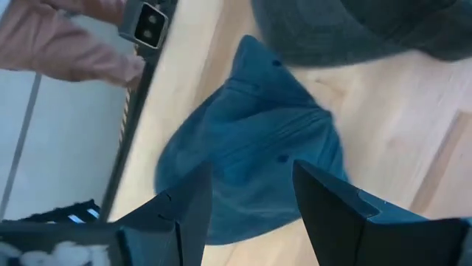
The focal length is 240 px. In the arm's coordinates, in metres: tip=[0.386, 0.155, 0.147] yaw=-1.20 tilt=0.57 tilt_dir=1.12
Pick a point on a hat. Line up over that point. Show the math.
Hat: pixel (320, 32)
Going straight down, the gripper lands at: (302, 158)
Offset right in the image ≈ 0.021 m
Offset up in the image ≈ 0.108 m
Image right, in the arm's axes = (cos(yaw), sin(yaw)) = (cos(-1.20), sin(-1.20)) = (0.362, -0.932)
Image up, in the arm's axes = (-sin(yaw), cos(yaw)) = (0.932, 0.362)
Move = offset right × image right + offset up × image up = 0.021 × (0.362, -0.932) + 0.108 × (0.932, 0.362) = (0.108, 0.020) m
Target = tip + move = (0.386, 0.155) + (0.108, 0.020) = (0.494, 0.175) m
Length of the move = √(0.108² + 0.020²) = 0.110 m
Already lined up (within 0.02 m)? 0.110 ≥ 0.02, so no
